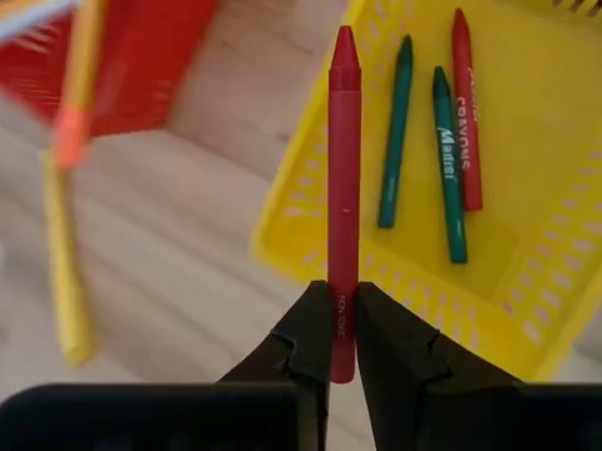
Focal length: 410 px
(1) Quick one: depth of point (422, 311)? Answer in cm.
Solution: Close to 16.0 cm.
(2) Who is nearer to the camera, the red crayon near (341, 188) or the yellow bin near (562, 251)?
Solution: Closer: the red crayon
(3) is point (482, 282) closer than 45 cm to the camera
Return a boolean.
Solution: True
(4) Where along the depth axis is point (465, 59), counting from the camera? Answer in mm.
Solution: The depth is 176 mm.
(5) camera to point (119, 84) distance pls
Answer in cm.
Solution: Point (119, 84) sits about 17.8 cm away.
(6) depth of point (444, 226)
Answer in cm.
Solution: 18.7 cm or so.
